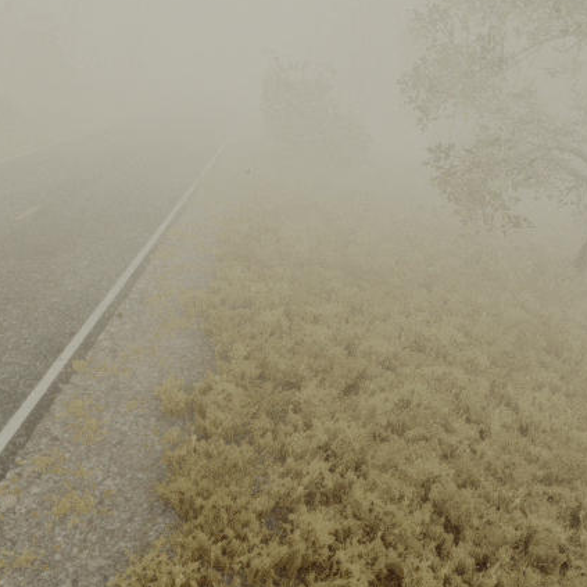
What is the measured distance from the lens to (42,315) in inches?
360

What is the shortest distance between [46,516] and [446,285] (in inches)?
416

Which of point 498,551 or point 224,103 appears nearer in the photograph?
point 498,551

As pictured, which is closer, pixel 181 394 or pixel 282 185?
pixel 181 394

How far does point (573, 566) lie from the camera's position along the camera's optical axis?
17.6 ft

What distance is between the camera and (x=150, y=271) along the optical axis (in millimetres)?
11864

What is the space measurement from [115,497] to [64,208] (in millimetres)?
11060

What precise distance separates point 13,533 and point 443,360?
7.98 m

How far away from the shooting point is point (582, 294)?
14.3 m

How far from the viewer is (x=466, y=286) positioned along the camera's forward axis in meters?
12.3

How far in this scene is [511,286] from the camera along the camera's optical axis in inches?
526

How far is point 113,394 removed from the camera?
7.63 metres

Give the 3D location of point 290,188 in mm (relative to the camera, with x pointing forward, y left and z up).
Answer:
(21079, 37, 4947)

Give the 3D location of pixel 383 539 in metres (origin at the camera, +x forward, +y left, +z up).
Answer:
(5.85, -1.24, -3.32)

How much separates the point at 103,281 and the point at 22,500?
19.1 feet

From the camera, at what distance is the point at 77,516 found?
564 cm

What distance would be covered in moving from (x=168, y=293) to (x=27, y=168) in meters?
11.2

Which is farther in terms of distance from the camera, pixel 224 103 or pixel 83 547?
pixel 224 103

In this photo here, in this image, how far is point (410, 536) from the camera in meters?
5.46

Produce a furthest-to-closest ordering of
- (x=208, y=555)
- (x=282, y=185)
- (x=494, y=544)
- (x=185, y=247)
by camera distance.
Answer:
(x=282, y=185) > (x=185, y=247) > (x=494, y=544) > (x=208, y=555)

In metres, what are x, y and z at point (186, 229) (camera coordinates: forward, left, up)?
(14.95, 3.40, 2.07)

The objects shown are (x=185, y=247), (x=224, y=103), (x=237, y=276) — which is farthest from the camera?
(x=224, y=103)

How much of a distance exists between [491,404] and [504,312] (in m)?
4.18
